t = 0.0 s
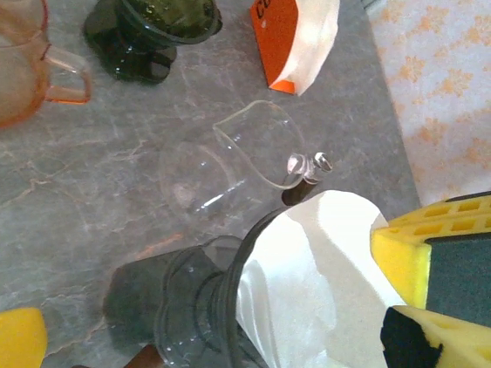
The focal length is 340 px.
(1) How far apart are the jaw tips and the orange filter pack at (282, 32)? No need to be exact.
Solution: Looks like 426 millimeters.
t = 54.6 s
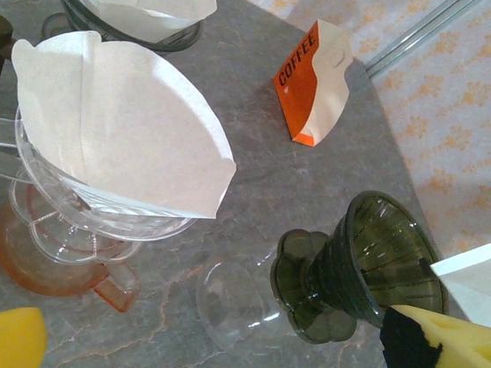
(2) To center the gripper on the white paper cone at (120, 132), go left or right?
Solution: Left, I think.
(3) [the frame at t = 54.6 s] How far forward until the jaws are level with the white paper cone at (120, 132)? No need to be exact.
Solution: 89 millimeters in the pointing direction.
